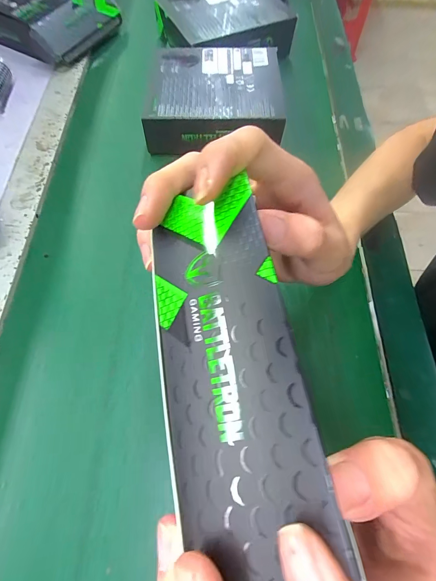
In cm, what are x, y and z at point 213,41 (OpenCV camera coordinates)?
(-0.7, -36.5, 43.8)

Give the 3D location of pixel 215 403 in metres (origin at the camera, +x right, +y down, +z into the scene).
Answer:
(-0.001, 0.040, 0.101)

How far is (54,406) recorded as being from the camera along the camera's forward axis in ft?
0.915

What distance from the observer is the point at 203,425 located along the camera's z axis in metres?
0.100

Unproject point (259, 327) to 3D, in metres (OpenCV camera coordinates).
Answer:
(0.014, 0.014, 0.103)

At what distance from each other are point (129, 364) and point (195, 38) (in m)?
0.474

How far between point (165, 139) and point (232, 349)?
14.50 inches

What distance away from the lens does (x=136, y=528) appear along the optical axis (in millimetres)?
233

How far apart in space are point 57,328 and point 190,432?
27.0 cm

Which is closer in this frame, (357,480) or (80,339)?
(357,480)

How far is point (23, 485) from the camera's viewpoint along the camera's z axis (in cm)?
25.0

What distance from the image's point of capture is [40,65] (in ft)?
1.593

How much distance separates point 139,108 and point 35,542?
69.5 cm

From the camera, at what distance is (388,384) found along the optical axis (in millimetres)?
301

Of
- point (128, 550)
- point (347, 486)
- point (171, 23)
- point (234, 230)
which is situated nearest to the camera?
point (347, 486)

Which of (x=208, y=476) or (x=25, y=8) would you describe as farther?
(x=25, y=8)

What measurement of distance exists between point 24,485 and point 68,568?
0.077 metres

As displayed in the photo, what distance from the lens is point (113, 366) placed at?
29.6 cm

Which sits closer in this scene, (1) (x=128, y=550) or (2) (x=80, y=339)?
(1) (x=128, y=550)

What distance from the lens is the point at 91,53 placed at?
511 mm

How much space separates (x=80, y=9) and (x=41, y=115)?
208mm

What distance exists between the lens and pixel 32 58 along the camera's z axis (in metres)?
0.491

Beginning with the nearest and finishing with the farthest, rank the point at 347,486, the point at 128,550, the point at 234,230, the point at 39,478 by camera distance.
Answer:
the point at 347,486 → the point at 234,230 → the point at 128,550 → the point at 39,478
